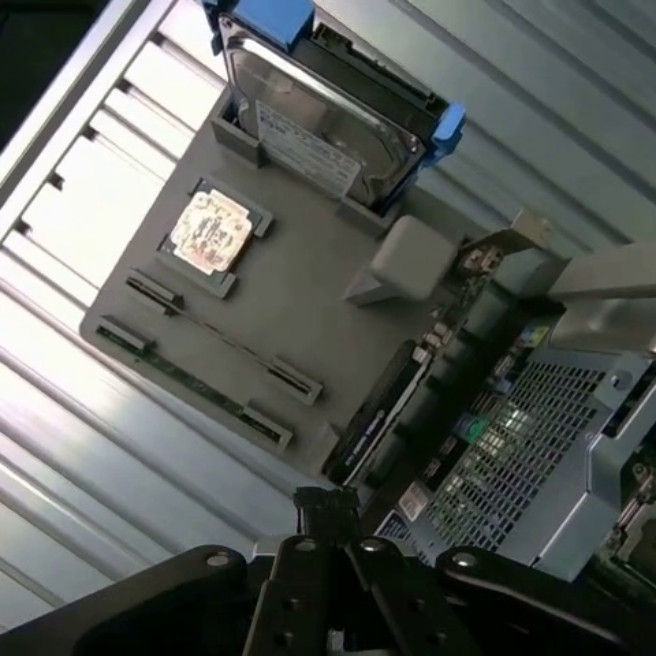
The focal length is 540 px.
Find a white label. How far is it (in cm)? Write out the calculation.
Location: (286, 142)
Edge pixels: (258, 124), (353, 184)
Size in the image = sqrt((353 - 258)^2 + (184 - 124)^2) = 112 px
Real size ≈ 6.2 cm
Distance = focal length * real size / size in the image = 540 * 6.2 / 112 = 29.9 cm
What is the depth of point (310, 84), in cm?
21.9
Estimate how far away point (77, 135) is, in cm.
36.7
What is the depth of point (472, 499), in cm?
28.0
